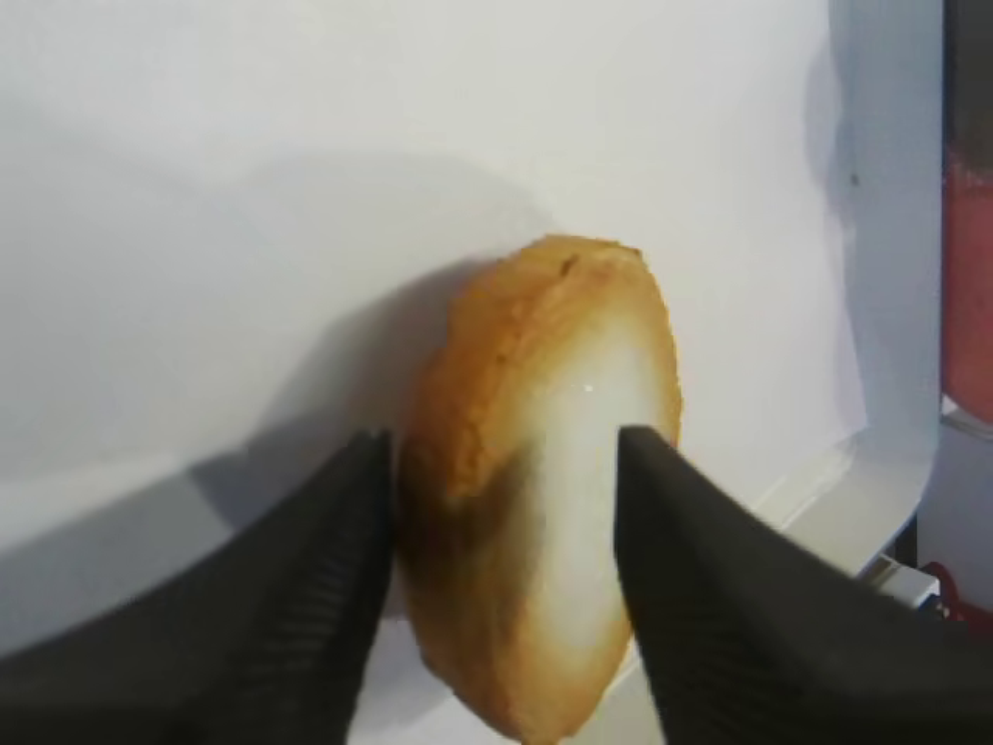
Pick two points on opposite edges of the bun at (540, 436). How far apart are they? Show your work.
Real span: about 8.3 cm
Edges: (475, 712), (588, 238)
Span in pixels = sqrt((588 - 475)^2 + (712 - 238)^2) = 487 px
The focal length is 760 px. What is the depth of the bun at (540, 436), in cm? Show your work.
Distance from the camera = focal length * real span / span in pixels = 760 * 8.3 / 487 = 13.0 cm
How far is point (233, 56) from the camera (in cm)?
11.9
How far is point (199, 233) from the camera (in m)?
0.121
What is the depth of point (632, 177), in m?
0.183
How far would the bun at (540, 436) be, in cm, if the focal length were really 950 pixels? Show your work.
Distance from the camera = focal length * real span / span in pixels = 950 * 8.3 / 487 = 16.2 cm
